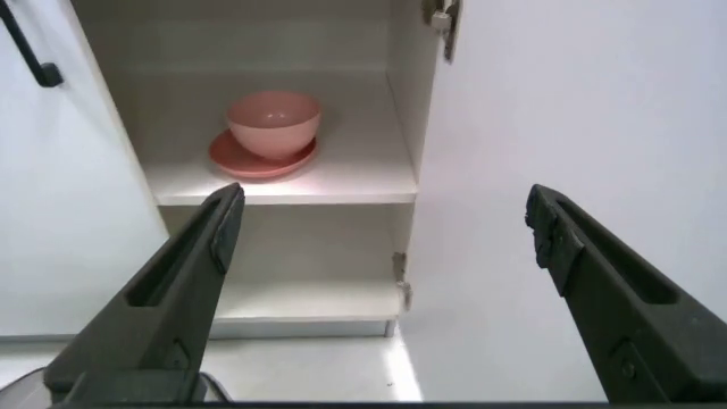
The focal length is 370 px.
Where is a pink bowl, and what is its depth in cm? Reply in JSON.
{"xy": [274, 118], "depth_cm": 60.6}
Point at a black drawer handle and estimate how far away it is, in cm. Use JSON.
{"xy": [47, 73], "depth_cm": 35.5}
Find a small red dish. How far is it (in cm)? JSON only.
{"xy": [239, 163], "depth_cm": 53.6}
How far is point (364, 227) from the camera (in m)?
0.83
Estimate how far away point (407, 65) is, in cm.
60.8
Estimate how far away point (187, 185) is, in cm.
52.1
